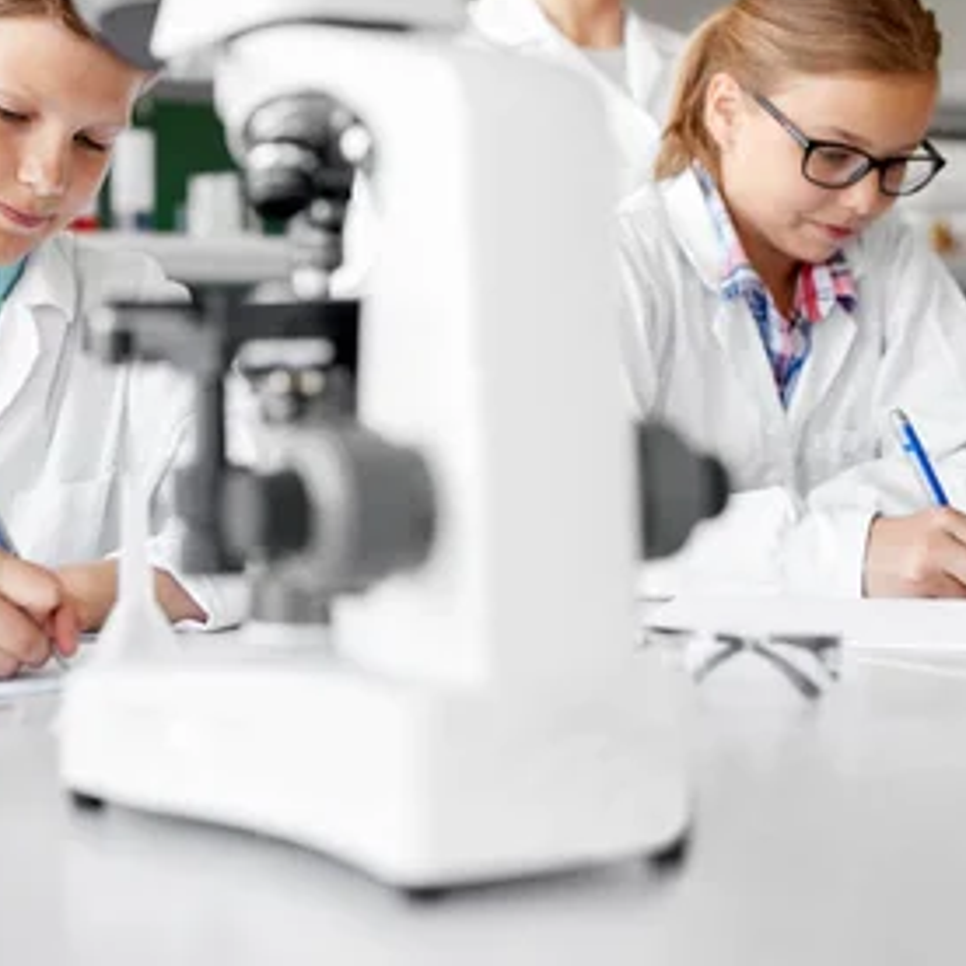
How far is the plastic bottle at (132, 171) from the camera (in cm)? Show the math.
Opposite edges: (133, 126), (132, 229)
Real size ≈ 17.5 cm
Size in the image = sqrt((133 - 132)^2 + (229 - 126)^2) = 103 px
Focal length ≈ 1790 px
Depth = focal length * real size / size in the image = 1790 * 17.5 / 103 = 304.1 cm
